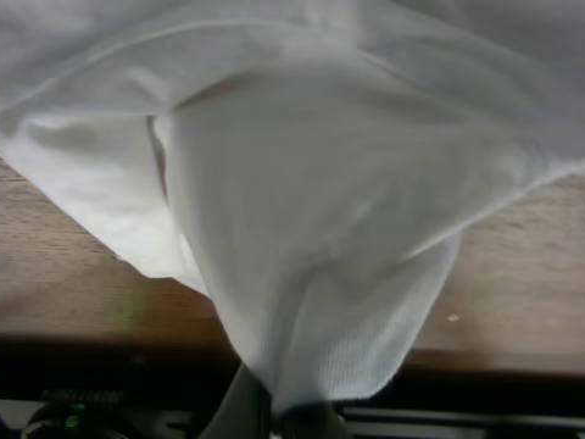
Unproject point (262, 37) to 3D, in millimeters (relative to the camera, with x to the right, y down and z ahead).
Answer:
(-10, -60, 130)

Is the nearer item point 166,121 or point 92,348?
point 166,121

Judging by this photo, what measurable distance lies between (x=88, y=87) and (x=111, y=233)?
0.062 meters

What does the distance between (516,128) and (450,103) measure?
2.7 centimetres

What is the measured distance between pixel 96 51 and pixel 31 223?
0.299 feet

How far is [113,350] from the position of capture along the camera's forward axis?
22.2 cm

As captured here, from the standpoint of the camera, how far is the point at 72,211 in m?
0.163

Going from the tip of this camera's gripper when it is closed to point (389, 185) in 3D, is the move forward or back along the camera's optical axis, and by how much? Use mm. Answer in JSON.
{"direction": "forward", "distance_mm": 55}

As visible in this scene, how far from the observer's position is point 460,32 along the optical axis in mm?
128

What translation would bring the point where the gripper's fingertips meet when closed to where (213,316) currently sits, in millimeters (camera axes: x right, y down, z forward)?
(-37, 16, 108)

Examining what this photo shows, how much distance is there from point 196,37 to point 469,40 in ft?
0.293

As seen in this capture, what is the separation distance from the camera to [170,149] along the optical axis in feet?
0.471

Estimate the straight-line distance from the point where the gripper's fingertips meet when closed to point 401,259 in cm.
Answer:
7.3

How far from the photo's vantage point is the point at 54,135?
0.467 ft

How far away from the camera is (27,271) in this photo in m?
0.192

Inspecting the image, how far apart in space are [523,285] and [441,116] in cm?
9.7

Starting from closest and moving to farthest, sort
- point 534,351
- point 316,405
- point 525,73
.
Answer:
point 316,405
point 525,73
point 534,351

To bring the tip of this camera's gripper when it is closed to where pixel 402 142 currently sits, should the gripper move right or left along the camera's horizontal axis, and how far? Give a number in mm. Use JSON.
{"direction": "right", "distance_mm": 44}

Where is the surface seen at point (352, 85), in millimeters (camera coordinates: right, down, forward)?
(21, -46, 137)

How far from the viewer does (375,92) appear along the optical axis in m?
0.138

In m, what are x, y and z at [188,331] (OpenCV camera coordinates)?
(-0.056, 0.060, 0.211)

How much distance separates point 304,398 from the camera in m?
0.065

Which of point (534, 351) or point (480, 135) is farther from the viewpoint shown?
point (534, 351)

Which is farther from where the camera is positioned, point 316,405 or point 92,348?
point 92,348

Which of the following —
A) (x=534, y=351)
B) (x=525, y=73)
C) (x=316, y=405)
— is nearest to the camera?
(x=316, y=405)

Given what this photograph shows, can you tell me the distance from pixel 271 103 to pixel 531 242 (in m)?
0.126

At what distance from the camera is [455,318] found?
19.9cm
